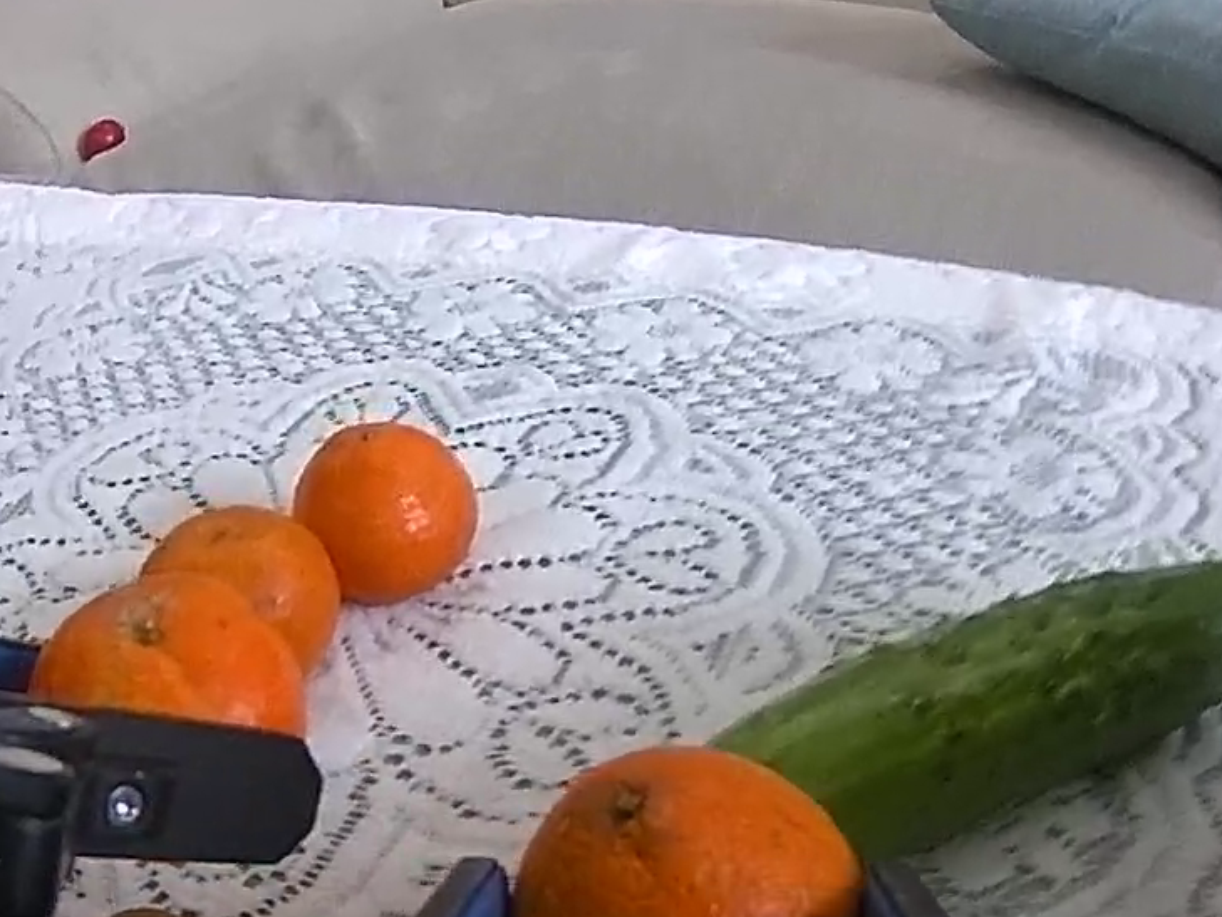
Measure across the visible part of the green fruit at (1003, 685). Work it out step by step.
True size: about 3.7 cm
Endpoints: (972, 616), (1051, 788)
Size in the image = sqrt((1051 - 972)^2 + (788 - 616)^2) = 189 px
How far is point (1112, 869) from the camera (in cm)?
23.7
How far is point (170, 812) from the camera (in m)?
0.137
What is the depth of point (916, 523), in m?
0.342
